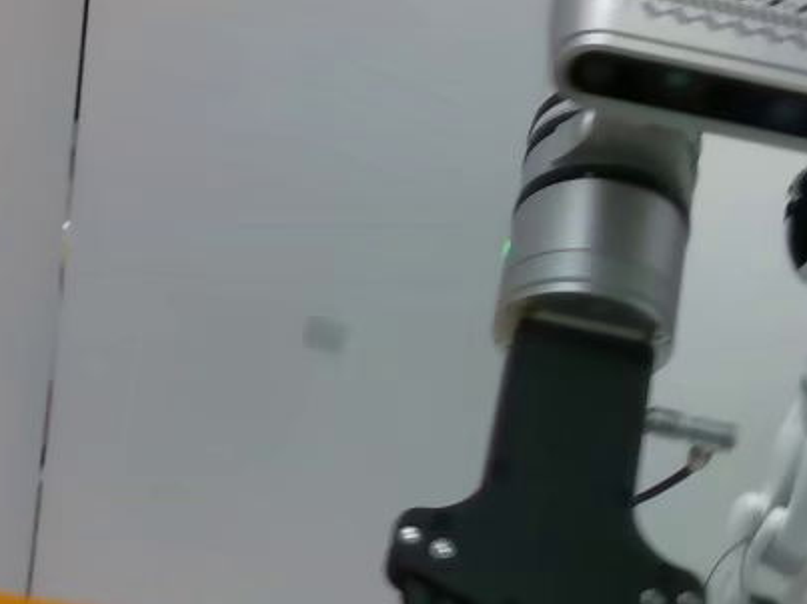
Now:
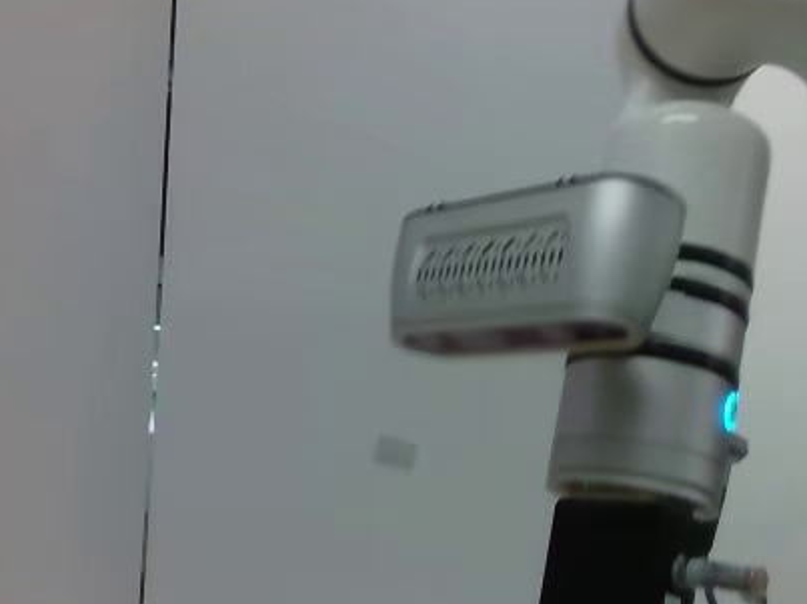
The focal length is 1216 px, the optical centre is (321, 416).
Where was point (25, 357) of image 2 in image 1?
out of view
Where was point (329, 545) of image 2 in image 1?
[247, 430]
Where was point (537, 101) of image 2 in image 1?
out of view
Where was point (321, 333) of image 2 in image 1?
[250, 202]
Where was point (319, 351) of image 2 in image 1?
[247, 222]
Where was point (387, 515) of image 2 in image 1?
[311, 402]
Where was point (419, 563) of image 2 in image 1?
[342, 454]
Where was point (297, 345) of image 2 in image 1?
[223, 213]
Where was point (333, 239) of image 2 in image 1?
[268, 99]
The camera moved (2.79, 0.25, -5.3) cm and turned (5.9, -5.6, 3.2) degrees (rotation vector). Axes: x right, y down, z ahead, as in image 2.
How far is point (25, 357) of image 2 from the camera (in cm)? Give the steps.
Match in image 1: out of view, so can't triangulate
Estimated depth ≈ 78.0 cm
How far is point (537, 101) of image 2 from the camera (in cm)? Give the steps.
Match in image 1: out of view, so can't triangulate
Estimated depth ≈ 84.3 cm
